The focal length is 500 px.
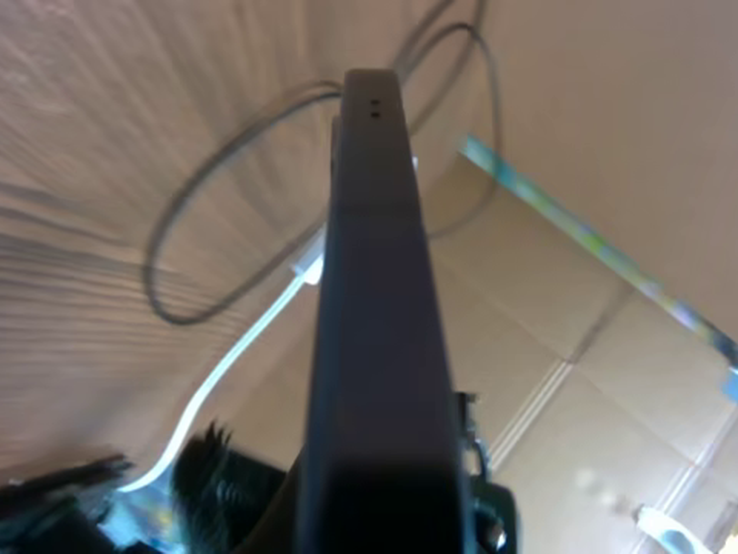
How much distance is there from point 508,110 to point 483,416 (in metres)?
0.57

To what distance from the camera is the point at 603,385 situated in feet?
3.25

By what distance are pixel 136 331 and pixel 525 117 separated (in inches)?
28.62

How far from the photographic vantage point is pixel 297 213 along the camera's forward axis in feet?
1.62

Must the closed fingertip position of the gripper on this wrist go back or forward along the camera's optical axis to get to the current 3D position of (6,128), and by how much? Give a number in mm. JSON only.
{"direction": "forward", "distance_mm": 87}

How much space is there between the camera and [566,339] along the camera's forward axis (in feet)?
3.31

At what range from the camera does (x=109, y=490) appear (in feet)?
1.66

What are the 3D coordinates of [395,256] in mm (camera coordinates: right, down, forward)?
(4, -3, 68)

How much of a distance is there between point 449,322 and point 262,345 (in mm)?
411

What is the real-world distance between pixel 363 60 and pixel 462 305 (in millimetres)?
695

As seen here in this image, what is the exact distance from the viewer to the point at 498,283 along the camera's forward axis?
3.368 ft

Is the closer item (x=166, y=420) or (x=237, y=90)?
(x=237, y=90)

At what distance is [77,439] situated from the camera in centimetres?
42.5

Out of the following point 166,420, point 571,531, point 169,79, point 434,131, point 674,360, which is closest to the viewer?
point 169,79

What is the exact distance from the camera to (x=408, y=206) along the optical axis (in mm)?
76

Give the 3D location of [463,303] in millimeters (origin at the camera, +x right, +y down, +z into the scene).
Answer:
(192, 55, 1017)

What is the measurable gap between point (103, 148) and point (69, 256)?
6.6 cm

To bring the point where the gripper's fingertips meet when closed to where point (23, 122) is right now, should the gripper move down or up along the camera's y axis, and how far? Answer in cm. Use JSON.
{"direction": "up", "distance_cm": 9.2}

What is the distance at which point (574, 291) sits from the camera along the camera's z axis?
3.372ft

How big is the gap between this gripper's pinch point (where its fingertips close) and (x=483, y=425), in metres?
0.94

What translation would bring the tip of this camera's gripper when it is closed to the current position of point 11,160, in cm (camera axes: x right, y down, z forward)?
(-13.8, -7.9, 9.8)

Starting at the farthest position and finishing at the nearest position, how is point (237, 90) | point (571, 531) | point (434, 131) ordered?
point (571, 531), point (434, 131), point (237, 90)

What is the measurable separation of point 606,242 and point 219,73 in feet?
3.05

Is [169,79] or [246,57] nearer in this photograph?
[169,79]

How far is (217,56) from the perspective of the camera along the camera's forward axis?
249 millimetres

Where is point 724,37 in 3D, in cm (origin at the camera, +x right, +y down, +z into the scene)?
(37.9, -25.4, 52.5)
